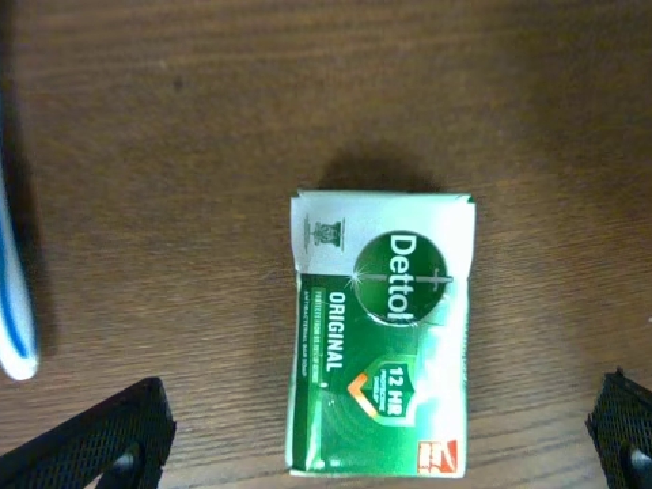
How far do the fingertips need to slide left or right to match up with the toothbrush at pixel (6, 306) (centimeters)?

Should be 12.7 centimeters to the left.

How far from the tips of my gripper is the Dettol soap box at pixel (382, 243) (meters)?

That's about 0.048 meters.

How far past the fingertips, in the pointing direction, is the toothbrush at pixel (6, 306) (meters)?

Around 0.052 meters to go.

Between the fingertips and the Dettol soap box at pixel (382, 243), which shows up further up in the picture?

The Dettol soap box at pixel (382, 243) is further up in the picture.

